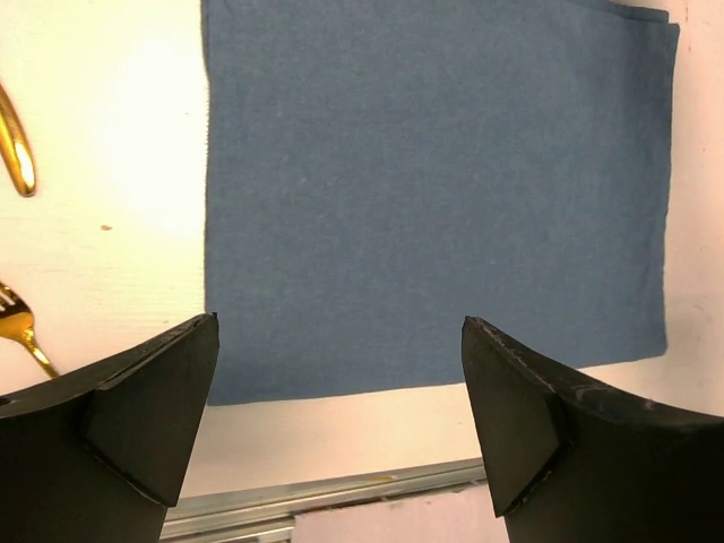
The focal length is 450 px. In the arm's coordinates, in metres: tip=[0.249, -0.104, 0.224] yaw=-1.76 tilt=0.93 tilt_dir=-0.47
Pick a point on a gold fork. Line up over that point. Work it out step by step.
Gold fork: pixel (18, 308)
Where the gripper would land: (255, 296)
Gap right in the image ≈ -0.159 m
Gap up in the image ≈ -0.006 m
Image right, in the arm's axes = (cos(yaw), sin(yaw)) = (cos(-1.76), sin(-1.76)) = (-0.188, -0.982)
Image up, in the arm's axes = (-sin(yaw), cos(yaw)) = (0.982, -0.188)
Move = gap right × image right + gap up × image up = -0.159 × (-0.188, -0.982) + (-0.006) × (0.982, -0.188) = (0.024, 0.157) m
New position = tip + move = (0.249, -0.104) + (0.024, 0.157) = (0.273, 0.053) m
Distance to move = √(0.024² + 0.157²) = 0.159 m
Already lined up (within 0.02 m)? 0.159 ≥ 0.02, so no
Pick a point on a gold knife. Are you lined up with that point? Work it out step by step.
Gold knife: pixel (18, 170)
Where the gripper would land: (255, 296)
Gap right in the image ≈ -0.157 m
Gap up in the image ≈ 0.087 m
Image right, in the arm's axes = (cos(yaw), sin(yaw)) = (cos(-1.76), sin(-1.76)) = (-0.188, -0.982)
Image up, in the arm's axes = (-sin(yaw), cos(yaw)) = (0.982, -0.188)
Move = gap right × image right + gap up × image up = -0.157 × (-0.188, -0.982) + 0.087 × (0.982, -0.188) = (0.115, 0.138) m
New position = tip + move = (0.249, -0.104) + (0.115, 0.138) = (0.364, 0.034) m
Distance to move = √(0.115² + 0.138²) = 0.180 m
Lined up (within 0.02 m)? 0.180 ≥ 0.02, so no
